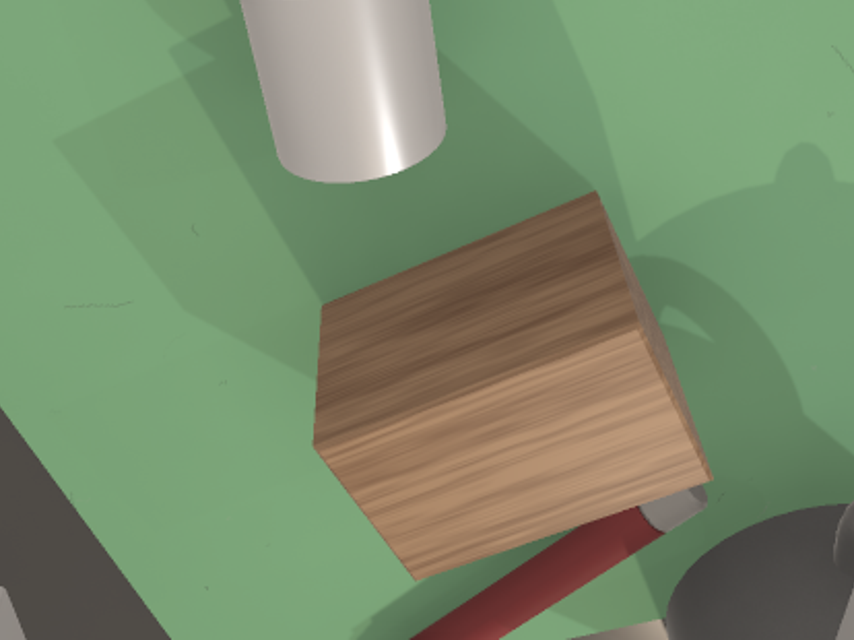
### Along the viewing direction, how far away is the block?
around 20.7 centimetres

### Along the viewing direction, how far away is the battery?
around 18.0 centimetres

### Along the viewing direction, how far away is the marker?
around 29.1 centimetres

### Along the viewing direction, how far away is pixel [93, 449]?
around 27.9 centimetres

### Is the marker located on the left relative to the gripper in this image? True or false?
false

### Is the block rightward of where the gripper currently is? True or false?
true

